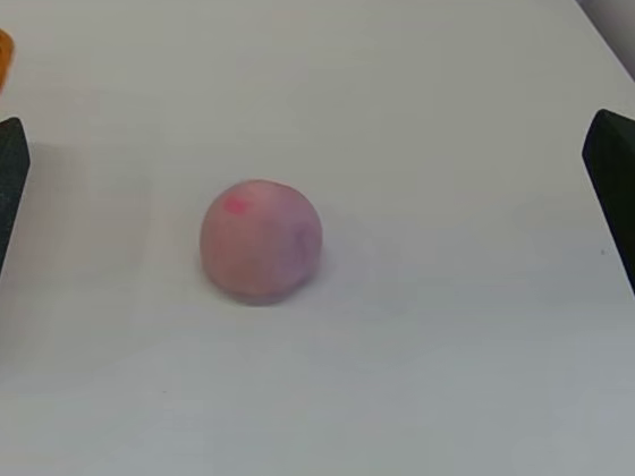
Question: To pick up the small round pale pink peach, how wide is it across? I need it in metres.
Answer: 0.058

Question: How far does the small round pale pink peach lie from the point of view of this shot? I need it in metres.
Answer: 0.329

